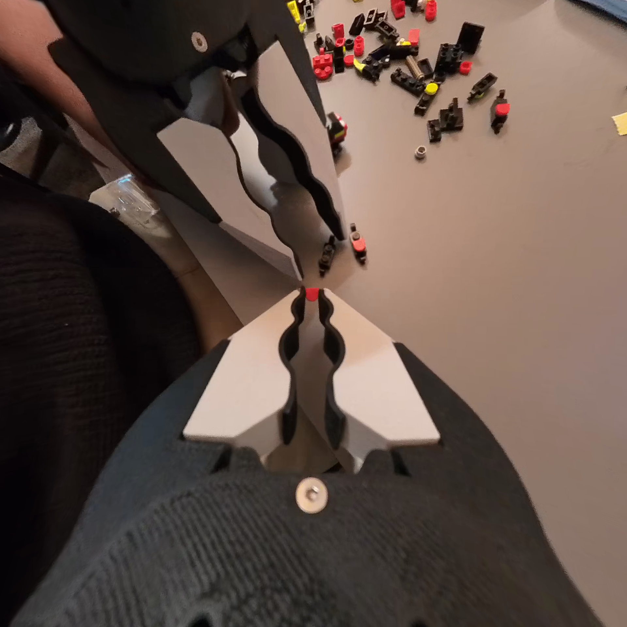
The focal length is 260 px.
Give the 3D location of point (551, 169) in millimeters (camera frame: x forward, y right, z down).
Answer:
(178, 161, -97)

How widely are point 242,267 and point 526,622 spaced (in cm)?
19.5

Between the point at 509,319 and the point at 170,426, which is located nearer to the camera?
the point at 170,426

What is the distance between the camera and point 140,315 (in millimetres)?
191

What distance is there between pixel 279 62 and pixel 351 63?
0.448ft

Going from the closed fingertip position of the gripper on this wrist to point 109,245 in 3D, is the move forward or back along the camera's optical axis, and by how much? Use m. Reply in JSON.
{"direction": "forward", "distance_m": 0.050}

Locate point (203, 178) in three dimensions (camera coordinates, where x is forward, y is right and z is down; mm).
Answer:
(119, -49, -61)

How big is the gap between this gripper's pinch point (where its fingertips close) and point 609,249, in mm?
185

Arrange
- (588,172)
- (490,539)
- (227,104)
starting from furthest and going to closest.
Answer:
(588,172), (227,104), (490,539)

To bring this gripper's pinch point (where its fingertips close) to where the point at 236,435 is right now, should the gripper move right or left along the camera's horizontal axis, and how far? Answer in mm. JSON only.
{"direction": "left", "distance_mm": 19}

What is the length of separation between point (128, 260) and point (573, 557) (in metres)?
0.334

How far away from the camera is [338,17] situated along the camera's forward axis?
0.229 m

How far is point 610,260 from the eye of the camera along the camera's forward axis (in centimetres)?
16.2

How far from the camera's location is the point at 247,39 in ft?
0.384

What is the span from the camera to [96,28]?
0.086 metres

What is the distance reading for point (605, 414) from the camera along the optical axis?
0.146 metres

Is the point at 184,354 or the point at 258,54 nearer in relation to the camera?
the point at 258,54

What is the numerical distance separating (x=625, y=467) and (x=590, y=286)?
0.330ft

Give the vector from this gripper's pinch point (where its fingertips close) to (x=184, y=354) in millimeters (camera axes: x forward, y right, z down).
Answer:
(54, -101, 46)

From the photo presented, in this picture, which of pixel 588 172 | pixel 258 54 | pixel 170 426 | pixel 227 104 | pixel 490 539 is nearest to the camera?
pixel 490 539

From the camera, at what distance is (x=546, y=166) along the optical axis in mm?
179

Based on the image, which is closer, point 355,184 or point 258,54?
point 258,54

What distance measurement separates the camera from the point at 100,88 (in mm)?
94

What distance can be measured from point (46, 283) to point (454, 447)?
20.3 cm

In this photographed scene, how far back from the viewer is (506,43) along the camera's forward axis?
0.201 m

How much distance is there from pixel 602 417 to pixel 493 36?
279 millimetres

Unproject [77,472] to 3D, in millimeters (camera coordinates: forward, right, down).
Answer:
(137, -123, 83)
